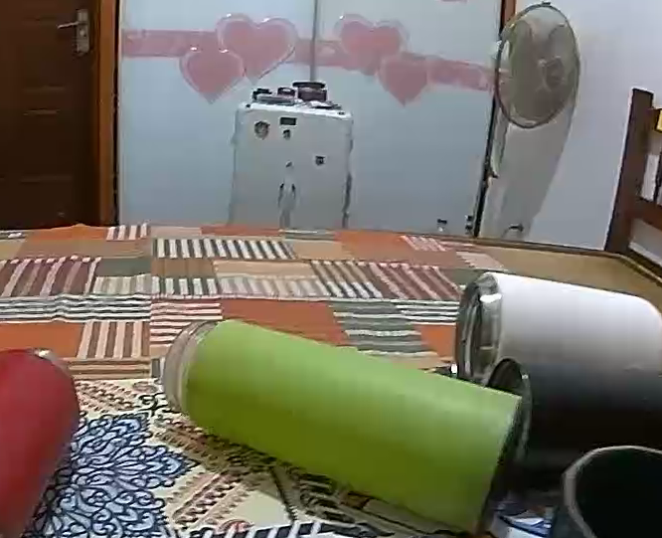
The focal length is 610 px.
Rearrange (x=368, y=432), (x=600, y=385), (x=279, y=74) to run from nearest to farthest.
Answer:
(x=368, y=432) < (x=600, y=385) < (x=279, y=74)

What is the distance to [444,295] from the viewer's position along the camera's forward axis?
3.719 ft

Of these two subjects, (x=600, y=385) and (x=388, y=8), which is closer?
(x=600, y=385)

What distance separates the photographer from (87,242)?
1199 mm

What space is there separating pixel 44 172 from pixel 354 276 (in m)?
1.898

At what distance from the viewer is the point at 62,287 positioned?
37.65 inches

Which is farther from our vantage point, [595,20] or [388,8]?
[388,8]

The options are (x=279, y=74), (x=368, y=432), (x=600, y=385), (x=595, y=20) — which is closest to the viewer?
(x=368, y=432)

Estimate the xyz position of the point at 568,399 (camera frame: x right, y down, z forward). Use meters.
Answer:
(0.118, 0.058, 0.279)

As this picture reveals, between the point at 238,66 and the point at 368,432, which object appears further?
the point at 238,66

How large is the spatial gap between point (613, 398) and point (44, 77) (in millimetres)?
2636

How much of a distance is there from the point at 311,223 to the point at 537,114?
842mm

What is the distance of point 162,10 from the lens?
1940mm

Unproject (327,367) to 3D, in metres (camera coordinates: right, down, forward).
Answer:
(-0.001, 0.045, 0.279)

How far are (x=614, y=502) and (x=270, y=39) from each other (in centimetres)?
211.4

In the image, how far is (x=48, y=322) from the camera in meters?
0.825

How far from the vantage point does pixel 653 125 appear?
5.255 ft

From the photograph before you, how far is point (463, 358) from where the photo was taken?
0.399 m

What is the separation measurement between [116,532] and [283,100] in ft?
5.867

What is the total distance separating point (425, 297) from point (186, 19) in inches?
55.87

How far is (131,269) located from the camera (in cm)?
107.2

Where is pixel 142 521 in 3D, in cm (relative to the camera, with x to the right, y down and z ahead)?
(-8.0, 10.9, 23.9)

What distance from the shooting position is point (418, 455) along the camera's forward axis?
24.5cm
